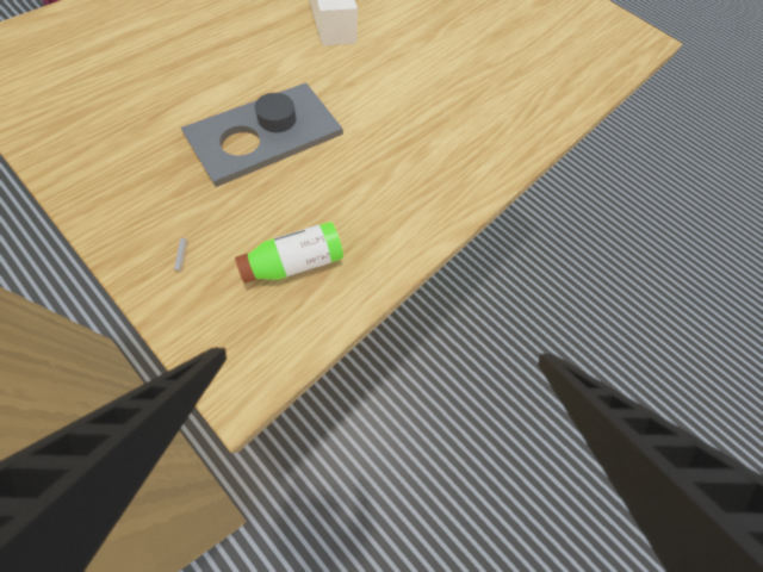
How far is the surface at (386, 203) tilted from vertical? 90 deg
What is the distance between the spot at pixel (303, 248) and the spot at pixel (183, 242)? 14.5 cm
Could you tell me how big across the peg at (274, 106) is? 5.0 cm
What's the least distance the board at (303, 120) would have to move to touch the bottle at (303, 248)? 11.7 cm
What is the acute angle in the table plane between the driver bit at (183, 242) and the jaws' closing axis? 87 deg
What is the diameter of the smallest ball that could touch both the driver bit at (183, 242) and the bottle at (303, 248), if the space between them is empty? 6.4 cm
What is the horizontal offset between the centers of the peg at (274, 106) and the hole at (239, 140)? 6.0 cm
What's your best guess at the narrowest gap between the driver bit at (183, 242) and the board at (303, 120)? 7.9 cm
